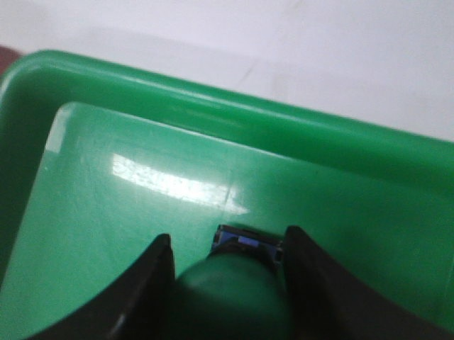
Is the green tray @ <128, 192> to the gripper's left or to its right?
Answer:
Left, I think.
Please estimate how far the green tray @ <128, 192> lies ahead of the gripper tips along its pointing axis. Measure in metres.
Answer:
Roughly 0.071 m.
Please report the distance between the fingertips and the green cap @ <234, 298>. Measure in metres.
Answer:
Estimated at 0.026 m.
